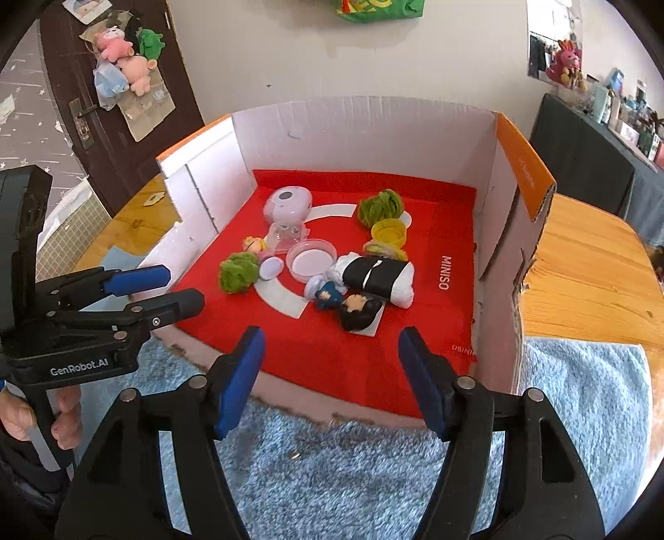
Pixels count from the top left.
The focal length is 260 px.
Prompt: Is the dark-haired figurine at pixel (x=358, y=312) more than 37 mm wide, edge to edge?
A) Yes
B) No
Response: B)

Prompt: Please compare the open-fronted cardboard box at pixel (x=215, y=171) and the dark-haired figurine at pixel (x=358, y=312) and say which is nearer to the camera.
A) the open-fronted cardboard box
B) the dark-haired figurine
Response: B)

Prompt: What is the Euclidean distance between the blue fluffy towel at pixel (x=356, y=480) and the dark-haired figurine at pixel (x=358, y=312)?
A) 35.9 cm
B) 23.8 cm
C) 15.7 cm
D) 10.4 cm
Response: D)

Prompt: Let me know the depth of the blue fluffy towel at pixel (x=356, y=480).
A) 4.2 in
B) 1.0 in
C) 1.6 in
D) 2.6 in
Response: A)

